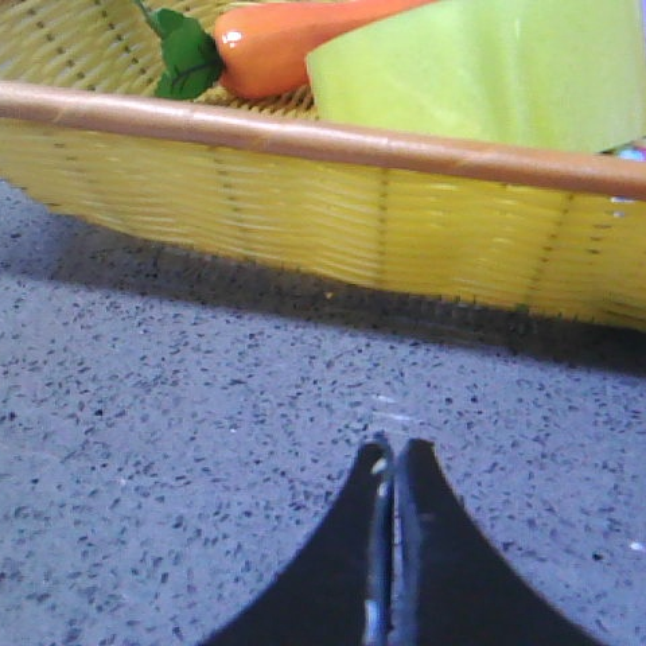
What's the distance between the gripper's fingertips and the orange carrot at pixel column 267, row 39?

Roughly 10 in

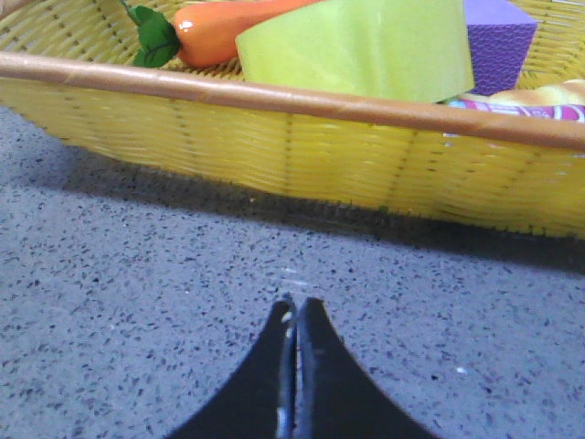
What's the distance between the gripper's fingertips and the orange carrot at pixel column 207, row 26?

Roughly 10 in

